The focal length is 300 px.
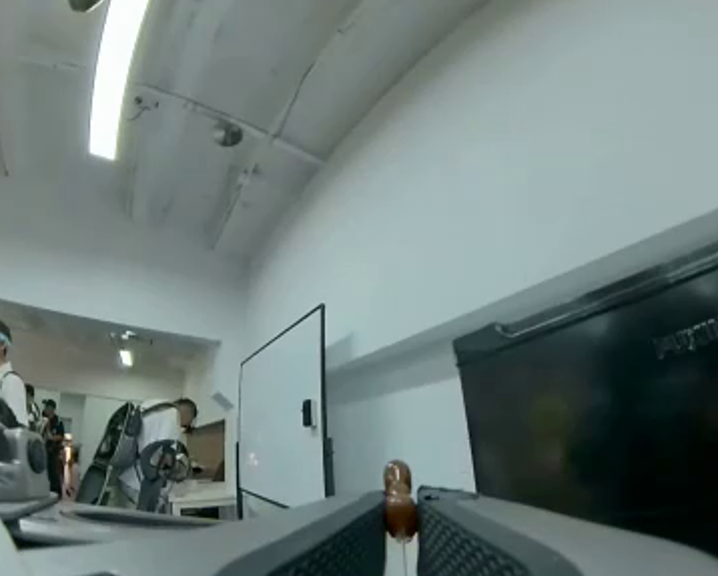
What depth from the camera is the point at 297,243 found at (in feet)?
7.30

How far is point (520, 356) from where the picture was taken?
226 millimetres

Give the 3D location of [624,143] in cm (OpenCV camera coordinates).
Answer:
(66.4, -41.2, 59.6)

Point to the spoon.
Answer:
[402, 510]

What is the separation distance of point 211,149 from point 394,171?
70.04 inches

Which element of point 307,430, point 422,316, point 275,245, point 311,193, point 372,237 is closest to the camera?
point 422,316

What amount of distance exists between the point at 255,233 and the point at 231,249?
43.3cm

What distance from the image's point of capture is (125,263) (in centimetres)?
270.2

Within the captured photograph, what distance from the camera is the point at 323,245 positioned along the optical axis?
6.055 feet

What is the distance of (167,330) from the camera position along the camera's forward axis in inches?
106.34

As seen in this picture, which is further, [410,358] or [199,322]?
[199,322]

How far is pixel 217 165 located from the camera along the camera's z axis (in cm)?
255.2

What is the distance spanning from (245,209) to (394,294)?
2077mm

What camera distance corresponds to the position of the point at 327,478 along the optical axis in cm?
99.6

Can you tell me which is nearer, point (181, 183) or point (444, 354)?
point (444, 354)

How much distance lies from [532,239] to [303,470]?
3.965ft

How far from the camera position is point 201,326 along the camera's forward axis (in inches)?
114.22

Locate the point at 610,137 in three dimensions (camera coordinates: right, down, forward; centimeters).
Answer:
(64.9, -43.8, 63.1)
